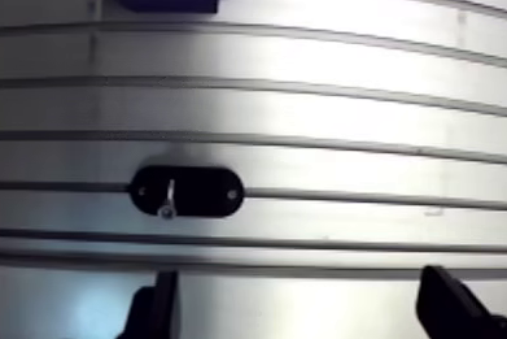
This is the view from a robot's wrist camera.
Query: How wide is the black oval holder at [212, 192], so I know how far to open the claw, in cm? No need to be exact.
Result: 4 centimetres.
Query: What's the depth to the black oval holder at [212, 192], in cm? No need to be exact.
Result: 45 centimetres.
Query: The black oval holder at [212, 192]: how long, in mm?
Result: 107 millimetres.
